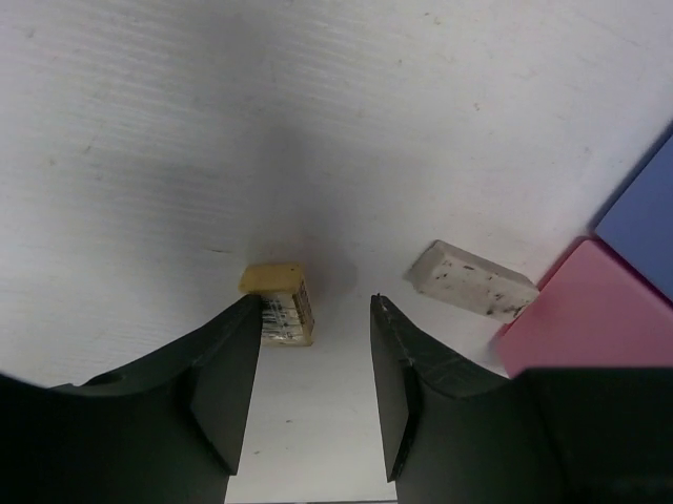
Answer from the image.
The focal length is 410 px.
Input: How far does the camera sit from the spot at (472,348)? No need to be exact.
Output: 0.21 m
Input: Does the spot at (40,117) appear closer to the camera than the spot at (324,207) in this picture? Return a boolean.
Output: true
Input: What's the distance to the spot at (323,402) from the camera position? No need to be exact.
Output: 0.22 m
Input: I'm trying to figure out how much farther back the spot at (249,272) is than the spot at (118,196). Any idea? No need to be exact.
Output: 0.02 m
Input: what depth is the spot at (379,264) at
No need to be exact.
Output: 0.16 m
